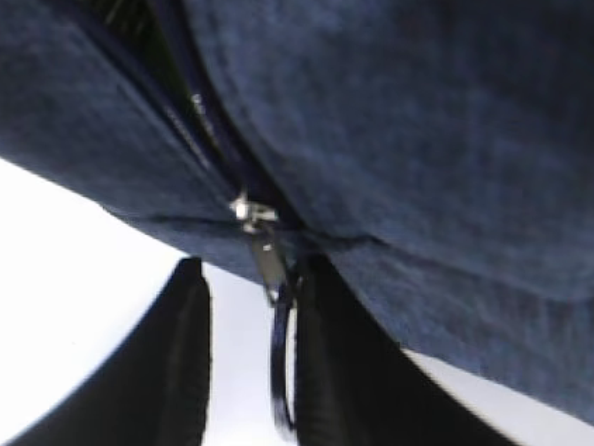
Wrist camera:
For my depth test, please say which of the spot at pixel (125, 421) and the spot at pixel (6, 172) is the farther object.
the spot at pixel (6, 172)
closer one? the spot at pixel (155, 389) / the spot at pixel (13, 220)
the spot at pixel (155, 389)
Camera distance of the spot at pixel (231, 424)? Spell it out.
twenty-one centimetres
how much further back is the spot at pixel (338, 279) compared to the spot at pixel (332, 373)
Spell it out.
two centimetres
